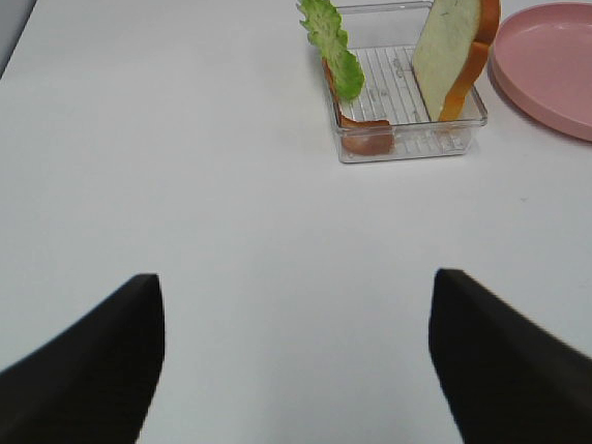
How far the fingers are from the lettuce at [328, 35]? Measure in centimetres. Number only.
42.0

